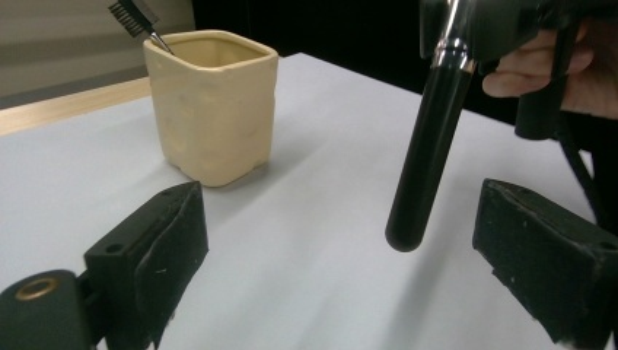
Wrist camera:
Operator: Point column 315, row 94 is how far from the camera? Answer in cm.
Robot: 47.6 cm
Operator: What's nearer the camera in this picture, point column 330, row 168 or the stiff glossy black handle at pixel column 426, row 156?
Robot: the stiff glossy black handle at pixel column 426, row 156
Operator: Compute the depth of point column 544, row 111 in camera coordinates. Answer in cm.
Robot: 20.6 cm
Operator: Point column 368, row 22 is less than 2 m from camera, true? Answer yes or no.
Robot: yes
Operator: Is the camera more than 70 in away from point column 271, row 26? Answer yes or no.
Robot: no
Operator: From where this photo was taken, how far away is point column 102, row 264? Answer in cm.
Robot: 5.7 cm
